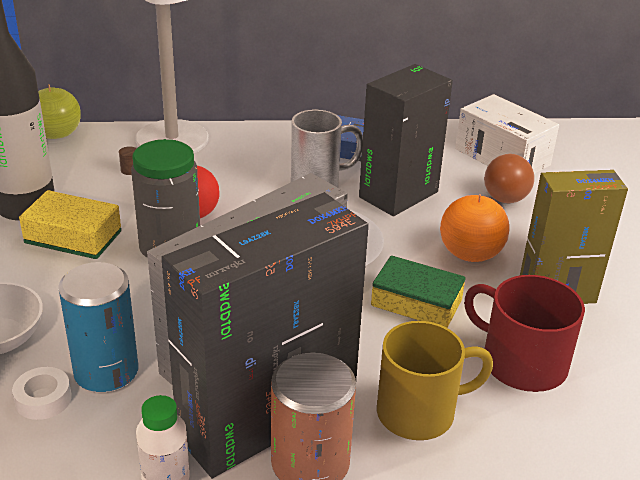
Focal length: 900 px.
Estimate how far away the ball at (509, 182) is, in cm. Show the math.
True size ≈ 6.4 cm
Endpoints: (509, 154), (509, 202)
Size in the image = 202 - 154 = 48 px
Depth = focal length × true size / size in the image = 900 × 6.4 / 48 = 120.0 cm
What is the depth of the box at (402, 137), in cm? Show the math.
True size ≈ 19.6 cm
Endpoints: (393, 215), (411, 65)
Size in the image = √((411 - 393)² + (215 - 65)²) = 151 px
Depth = focal length × true size / size in the image = 900 × 19.6 / 151 = 116.8 cm
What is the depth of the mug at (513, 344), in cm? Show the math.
True size ≈ 11.8 cm
Endpoints: (504, 382), (532, 275)
Size in the image = √((532 - 504)² + (382 - 275)²) = 111 px
Depth = focal length × true size / size in the image = 900 × 11.8 / 111 = 95.7 cm
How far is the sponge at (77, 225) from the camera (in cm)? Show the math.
True size ≈ 11.7 cm
Endpoints: (23, 213), (118, 234)
Size in the image = √((118 - 23)² + (234 - 213)²) = 97 px
Depth = focal length × true size / size in the image = 900 × 11.7 / 97 = 108.6 cm
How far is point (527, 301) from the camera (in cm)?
97.5
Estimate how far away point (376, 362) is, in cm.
96.0
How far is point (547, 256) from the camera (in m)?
1.002
